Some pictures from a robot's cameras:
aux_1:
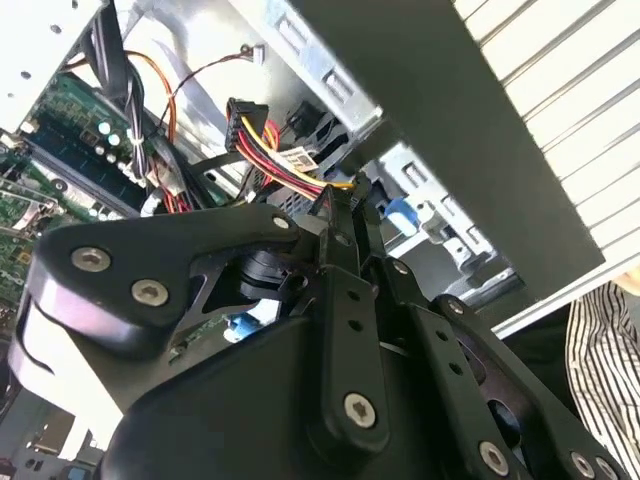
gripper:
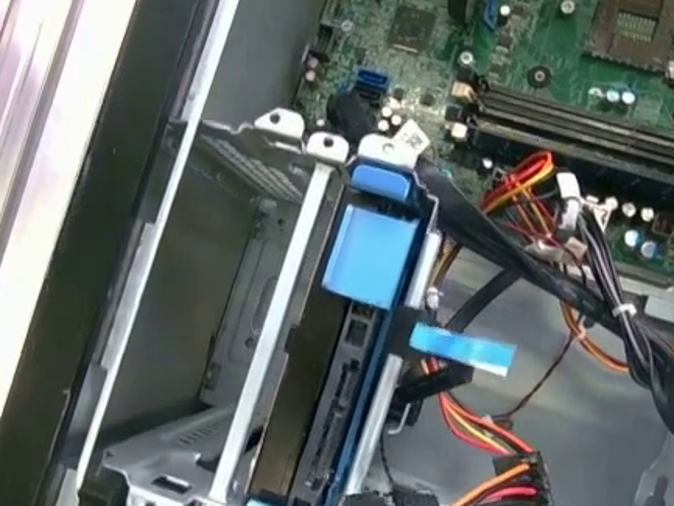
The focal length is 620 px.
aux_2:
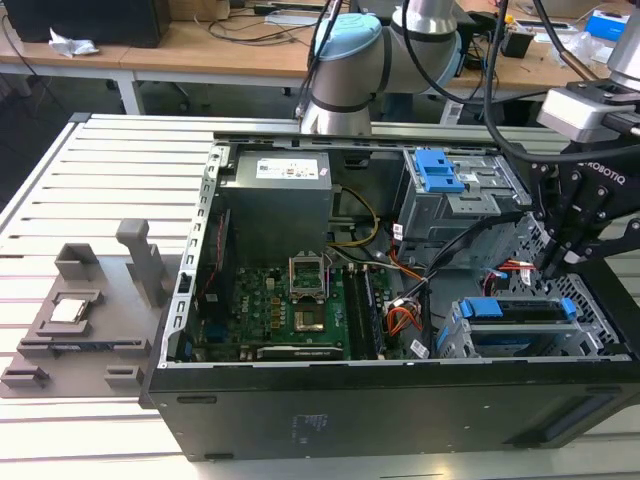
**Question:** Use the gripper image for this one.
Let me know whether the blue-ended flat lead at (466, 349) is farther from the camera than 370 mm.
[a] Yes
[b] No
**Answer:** [b] No

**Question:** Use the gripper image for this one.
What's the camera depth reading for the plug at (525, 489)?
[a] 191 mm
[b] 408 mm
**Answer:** [a] 191 mm

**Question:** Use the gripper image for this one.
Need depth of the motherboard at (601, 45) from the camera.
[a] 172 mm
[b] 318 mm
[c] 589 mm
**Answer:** [b] 318 mm

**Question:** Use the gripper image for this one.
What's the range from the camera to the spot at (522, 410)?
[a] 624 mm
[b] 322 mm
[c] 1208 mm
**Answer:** [b] 322 mm

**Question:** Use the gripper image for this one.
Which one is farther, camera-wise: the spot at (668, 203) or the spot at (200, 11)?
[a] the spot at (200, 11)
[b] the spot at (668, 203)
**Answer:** [b] the spot at (668, 203)

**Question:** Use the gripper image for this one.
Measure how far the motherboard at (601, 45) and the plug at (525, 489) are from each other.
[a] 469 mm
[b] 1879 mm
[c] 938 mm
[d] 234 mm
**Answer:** [d] 234 mm

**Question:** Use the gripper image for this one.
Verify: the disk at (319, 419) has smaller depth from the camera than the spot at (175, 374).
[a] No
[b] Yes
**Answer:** [b] Yes

